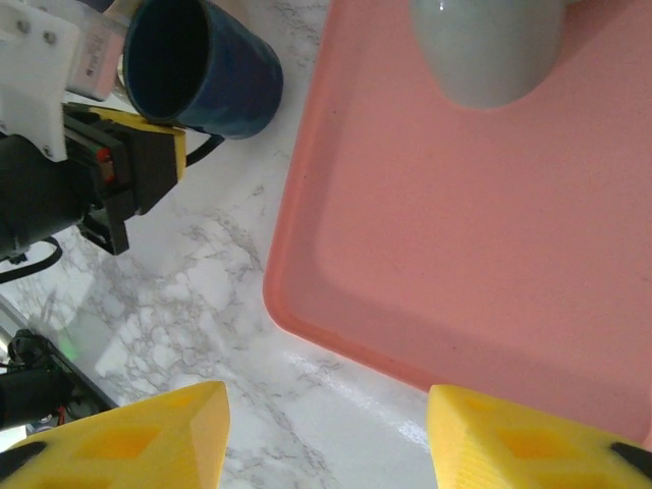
the surface at (282, 295) distance from lens: 0.33 m
the surface at (457, 85) distance from lens: 0.24 m
the surface at (569, 282) distance from lens: 0.24 m
the surface at (73, 209) distance from lens: 0.23 m
the surface at (486, 309) distance from lens: 0.26 m
